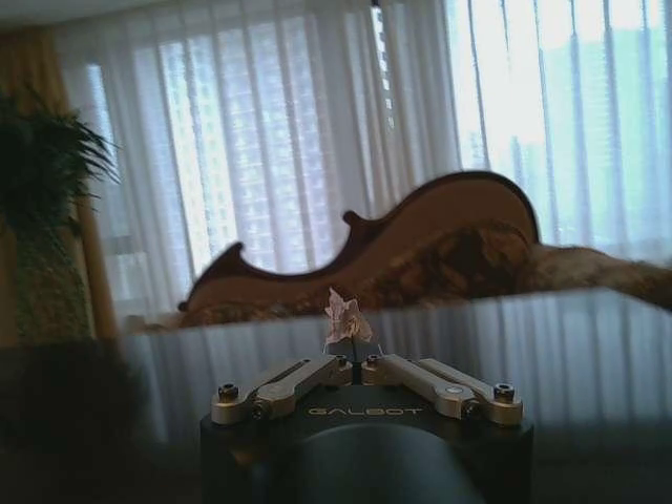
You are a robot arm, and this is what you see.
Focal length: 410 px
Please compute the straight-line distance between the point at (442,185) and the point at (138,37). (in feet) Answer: 6.9 feet.
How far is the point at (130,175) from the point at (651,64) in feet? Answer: 10.1 feet.
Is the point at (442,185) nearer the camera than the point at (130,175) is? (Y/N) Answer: Y.
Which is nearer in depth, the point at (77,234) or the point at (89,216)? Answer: The point at (77,234).
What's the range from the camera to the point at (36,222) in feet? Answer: 6.2 feet.
